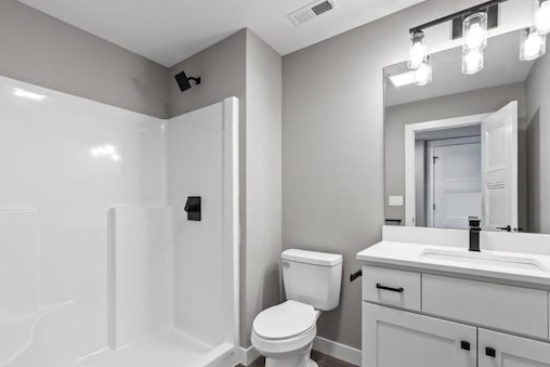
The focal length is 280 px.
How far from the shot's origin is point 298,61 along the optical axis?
228 cm

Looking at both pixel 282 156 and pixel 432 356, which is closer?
pixel 432 356

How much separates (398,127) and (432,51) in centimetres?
46

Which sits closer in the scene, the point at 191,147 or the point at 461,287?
the point at 461,287

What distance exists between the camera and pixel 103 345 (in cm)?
188

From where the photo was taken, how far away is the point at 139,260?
209 centimetres

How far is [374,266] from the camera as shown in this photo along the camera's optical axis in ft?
4.52

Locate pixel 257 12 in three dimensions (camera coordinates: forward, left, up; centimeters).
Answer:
(184, 12, 108)

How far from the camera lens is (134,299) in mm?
2049

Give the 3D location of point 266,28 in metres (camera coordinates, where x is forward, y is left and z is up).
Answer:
(2.01, 0.06, 1.06)

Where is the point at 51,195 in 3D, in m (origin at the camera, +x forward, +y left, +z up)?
(1.70, 1.41, -0.08)

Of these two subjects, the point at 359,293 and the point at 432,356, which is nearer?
the point at 432,356

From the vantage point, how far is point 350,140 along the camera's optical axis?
6.58 ft

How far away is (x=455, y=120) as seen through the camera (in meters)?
1.70

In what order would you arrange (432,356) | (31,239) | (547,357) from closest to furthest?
1. (547,357)
2. (432,356)
3. (31,239)

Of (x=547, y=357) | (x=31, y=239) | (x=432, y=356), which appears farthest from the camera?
(x=31, y=239)

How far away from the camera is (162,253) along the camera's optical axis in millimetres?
2256

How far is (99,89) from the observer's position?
2.01 m

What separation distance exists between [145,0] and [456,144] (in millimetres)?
2013

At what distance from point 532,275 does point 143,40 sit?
2580 millimetres

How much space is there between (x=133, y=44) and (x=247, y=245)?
68.3 inches

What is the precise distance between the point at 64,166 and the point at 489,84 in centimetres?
257

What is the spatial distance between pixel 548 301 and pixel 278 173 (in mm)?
1643
